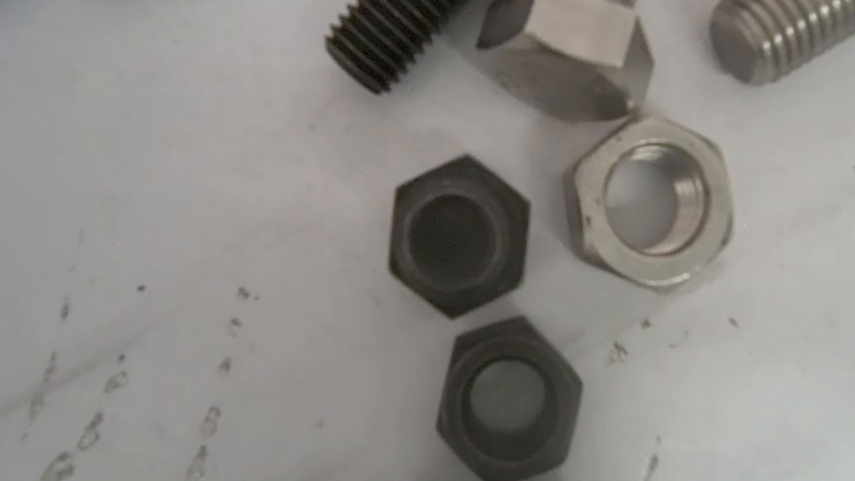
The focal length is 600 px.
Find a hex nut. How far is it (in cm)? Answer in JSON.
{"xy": [510, 454], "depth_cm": 9.0}
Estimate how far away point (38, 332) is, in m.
0.098
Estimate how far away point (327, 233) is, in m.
0.100
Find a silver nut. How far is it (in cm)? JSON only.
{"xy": [657, 141], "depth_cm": 9.1}
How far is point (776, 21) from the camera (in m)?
0.091
